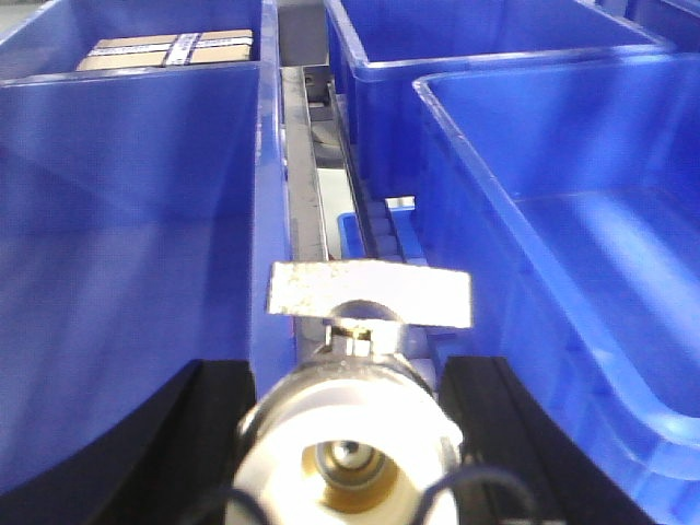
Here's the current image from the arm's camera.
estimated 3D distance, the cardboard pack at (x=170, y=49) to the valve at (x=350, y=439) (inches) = 36
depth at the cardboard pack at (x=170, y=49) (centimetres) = 89
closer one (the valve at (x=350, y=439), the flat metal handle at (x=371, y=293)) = valve
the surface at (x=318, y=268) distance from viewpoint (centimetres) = 12
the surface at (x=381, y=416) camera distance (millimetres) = 91
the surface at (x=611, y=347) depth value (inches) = 10
